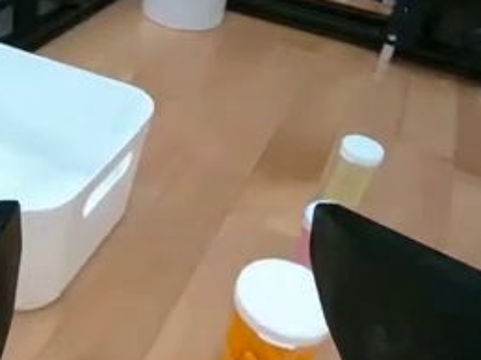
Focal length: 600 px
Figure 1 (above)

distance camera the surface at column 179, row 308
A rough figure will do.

~13 inches

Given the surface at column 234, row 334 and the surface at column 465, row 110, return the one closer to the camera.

the surface at column 234, row 334

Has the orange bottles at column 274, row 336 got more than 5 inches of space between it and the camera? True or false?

true

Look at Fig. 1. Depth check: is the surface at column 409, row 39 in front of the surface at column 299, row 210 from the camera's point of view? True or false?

false

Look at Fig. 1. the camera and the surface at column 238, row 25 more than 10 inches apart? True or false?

true

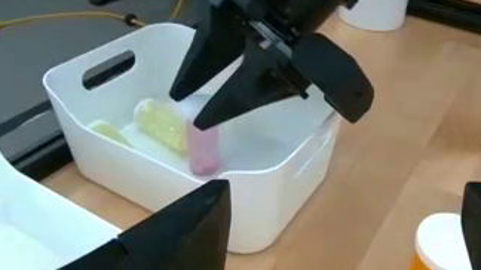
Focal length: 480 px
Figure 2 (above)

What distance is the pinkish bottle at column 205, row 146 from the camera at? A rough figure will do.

~14 inches

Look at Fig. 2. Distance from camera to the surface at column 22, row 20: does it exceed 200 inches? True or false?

false

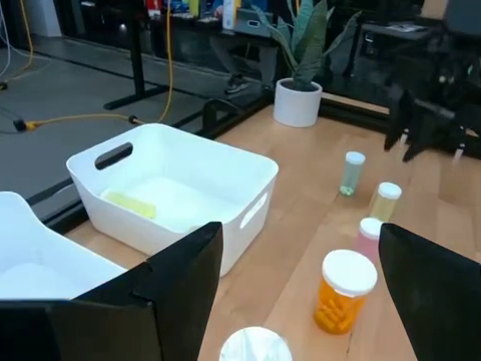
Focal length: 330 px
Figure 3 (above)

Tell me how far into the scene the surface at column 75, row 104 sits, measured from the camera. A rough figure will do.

~113 inches

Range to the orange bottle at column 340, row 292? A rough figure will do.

~10 inches

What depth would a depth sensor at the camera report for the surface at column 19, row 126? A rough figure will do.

~97 inches

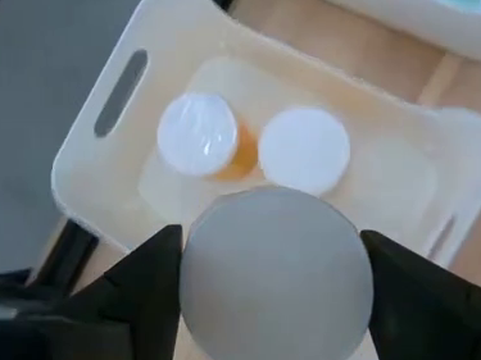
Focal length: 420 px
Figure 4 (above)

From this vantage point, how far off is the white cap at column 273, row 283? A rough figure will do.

~4 inches

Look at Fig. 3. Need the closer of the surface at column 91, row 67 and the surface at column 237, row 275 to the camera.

the surface at column 237, row 275

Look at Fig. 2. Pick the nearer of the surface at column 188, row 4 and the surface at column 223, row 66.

the surface at column 223, row 66

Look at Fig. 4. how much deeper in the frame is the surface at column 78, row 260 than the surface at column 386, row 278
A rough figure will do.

~9 inches

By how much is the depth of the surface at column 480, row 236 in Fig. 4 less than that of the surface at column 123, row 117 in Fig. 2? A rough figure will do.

8 inches

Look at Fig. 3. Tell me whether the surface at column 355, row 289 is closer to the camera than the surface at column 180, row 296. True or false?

false

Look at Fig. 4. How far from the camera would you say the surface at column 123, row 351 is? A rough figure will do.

~2 inches

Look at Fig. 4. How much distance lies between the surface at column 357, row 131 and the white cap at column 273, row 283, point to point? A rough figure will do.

~7 inches

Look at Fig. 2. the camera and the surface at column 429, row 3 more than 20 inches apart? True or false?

true

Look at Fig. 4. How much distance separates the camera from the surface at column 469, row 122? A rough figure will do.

~7 inches

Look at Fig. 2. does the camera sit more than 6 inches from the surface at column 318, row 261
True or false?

true

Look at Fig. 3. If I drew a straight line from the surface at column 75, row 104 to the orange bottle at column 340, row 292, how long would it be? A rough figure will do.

~121 inches

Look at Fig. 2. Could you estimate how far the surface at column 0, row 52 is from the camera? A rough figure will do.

~94 inches

